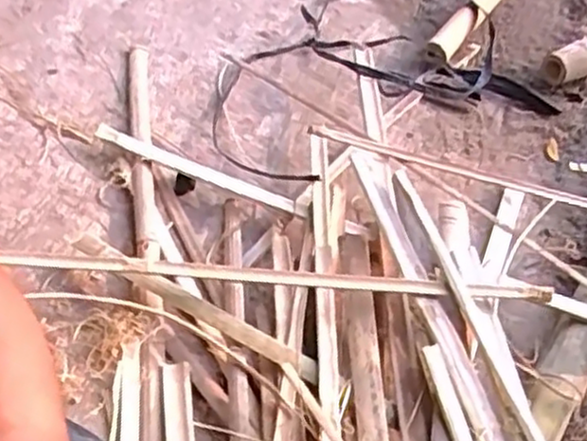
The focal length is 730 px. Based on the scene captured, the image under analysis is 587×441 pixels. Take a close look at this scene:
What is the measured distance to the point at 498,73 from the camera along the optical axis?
4.109 ft

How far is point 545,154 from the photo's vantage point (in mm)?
1135

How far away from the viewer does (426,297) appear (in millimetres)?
790

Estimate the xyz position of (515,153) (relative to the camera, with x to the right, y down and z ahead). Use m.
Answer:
(0.342, -0.102, 1.137)

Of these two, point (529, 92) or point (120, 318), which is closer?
point (120, 318)

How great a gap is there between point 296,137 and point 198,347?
0.380 meters

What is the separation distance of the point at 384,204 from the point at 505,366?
23.0 centimetres

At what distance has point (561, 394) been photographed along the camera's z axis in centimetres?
77.6

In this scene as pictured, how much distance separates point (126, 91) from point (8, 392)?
2.738 ft

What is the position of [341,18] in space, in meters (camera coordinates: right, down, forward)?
(0.084, -0.351, 1.319)

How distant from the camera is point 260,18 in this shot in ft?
4.199

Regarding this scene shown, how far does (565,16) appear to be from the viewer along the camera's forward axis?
1384mm

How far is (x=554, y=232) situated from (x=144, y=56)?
2.204 ft

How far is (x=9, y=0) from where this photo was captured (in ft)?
4.096

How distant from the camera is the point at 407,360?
77.7cm

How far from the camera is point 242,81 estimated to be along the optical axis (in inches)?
44.81

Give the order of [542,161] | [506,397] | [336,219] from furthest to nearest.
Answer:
[542,161] > [336,219] > [506,397]

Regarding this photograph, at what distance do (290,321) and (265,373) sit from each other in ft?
0.252

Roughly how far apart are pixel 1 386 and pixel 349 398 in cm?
47.7

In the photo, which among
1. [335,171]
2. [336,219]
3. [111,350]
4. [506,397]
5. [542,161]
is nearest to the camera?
[506,397]

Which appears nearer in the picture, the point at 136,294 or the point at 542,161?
the point at 136,294

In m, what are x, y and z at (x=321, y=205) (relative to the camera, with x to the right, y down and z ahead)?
(0.035, -0.018, 0.927)

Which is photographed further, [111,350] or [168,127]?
[168,127]
